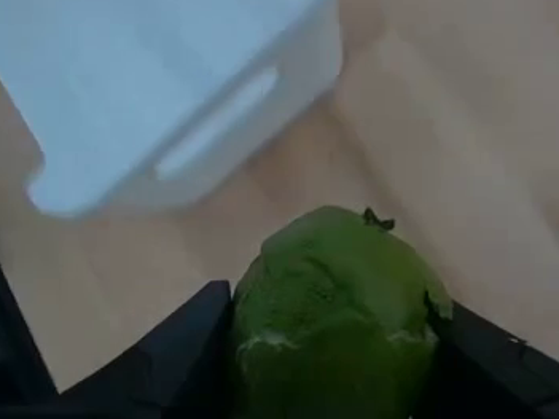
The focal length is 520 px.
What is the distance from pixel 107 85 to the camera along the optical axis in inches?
10.61

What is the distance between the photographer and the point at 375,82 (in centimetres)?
23.2

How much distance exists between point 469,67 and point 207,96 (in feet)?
0.387

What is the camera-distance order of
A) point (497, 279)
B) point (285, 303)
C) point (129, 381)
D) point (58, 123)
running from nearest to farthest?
1. point (129, 381)
2. point (285, 303)
3. point (497, 279)
4. point (58, 123)

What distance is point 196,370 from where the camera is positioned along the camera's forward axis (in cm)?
7.1

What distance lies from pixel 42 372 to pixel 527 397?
26.6cm

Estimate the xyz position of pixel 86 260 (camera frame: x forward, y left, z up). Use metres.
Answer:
(0.267, 0.100, -0.027)

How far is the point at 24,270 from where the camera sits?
0.278 meters

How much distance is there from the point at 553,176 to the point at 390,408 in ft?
0.529

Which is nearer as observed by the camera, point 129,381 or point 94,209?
point 129,381

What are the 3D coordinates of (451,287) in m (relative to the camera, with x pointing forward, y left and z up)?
(0.214, -0.071, -0.032)

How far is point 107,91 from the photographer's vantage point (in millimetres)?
269

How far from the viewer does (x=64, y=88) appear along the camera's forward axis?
269 millimetres

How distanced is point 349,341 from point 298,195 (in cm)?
16.0

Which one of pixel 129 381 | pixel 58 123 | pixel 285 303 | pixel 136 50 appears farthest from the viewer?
pixel 136 50

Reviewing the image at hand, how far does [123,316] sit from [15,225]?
0.279 feet

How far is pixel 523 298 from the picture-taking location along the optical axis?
206mm

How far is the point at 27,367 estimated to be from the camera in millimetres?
271

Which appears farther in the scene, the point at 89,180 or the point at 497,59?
the point at 497,59

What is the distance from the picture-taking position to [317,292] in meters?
0.083

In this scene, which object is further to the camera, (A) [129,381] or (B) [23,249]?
(B) [23,249]

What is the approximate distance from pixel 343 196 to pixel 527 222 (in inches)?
2.96

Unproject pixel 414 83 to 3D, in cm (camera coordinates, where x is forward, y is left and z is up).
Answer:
(22.7, -5.9, 5.5)
